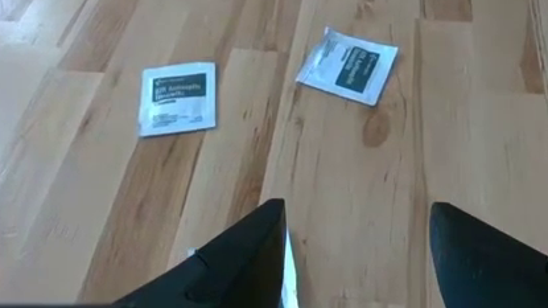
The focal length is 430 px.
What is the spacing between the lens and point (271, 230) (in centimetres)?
8.7

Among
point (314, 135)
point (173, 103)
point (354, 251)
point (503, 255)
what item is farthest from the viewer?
point (173, 103)

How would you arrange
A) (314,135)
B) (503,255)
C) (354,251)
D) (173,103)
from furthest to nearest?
(173,103), (314,135), (354,251), (503,255)

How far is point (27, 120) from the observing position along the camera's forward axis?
31.3 centimetres

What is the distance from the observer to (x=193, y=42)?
0.330 m

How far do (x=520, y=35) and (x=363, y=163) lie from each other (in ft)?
0.527

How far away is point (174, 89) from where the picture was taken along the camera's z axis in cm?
31.0

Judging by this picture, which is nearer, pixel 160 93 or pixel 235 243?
pixel 235 243

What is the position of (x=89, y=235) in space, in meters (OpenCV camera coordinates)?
(-0.106, 0.047, 0.263)

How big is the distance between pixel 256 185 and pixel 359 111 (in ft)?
0.274

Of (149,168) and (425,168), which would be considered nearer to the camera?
(425,168)

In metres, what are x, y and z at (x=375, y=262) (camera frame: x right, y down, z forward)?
(0.056, 0.059, 0.230)

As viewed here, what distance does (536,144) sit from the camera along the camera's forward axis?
250 mm

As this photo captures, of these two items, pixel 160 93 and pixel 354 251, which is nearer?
pixel 354 251

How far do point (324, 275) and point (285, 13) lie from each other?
20.4 cm

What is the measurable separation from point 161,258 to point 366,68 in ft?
0.594

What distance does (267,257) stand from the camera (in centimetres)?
8.2

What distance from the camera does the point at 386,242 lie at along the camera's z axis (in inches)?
9.24

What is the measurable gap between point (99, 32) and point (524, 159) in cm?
32.1

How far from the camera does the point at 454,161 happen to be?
9.95 inches

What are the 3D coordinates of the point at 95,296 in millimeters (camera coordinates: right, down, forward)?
(-95, 77, 244)

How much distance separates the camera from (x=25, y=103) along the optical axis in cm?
32.1

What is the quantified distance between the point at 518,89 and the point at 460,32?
0.062m
